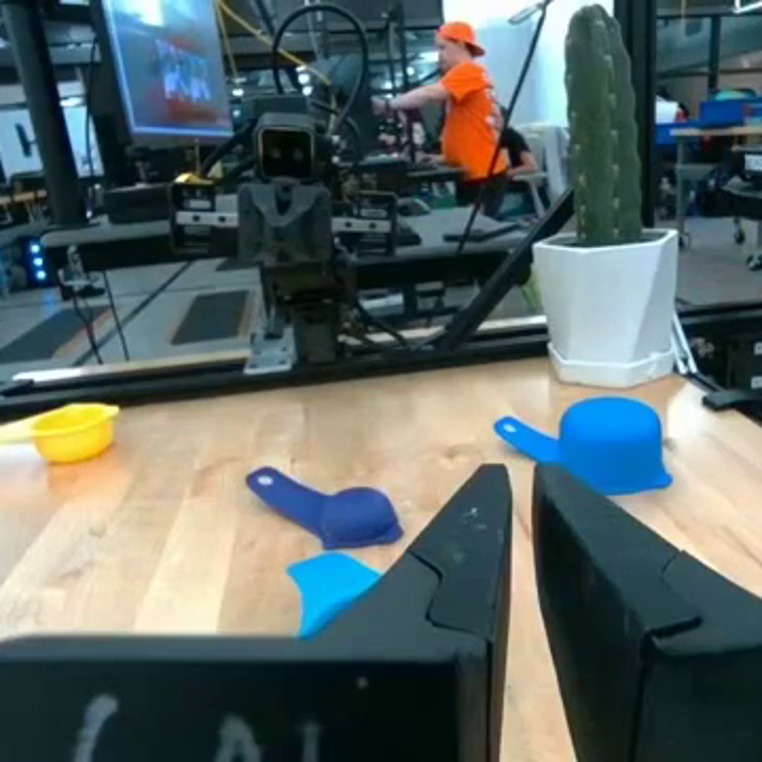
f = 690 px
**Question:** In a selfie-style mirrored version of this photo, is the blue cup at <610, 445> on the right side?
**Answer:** no

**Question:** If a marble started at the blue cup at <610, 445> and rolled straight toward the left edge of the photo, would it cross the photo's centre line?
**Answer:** yes

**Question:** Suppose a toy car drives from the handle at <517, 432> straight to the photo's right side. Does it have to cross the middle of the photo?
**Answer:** no

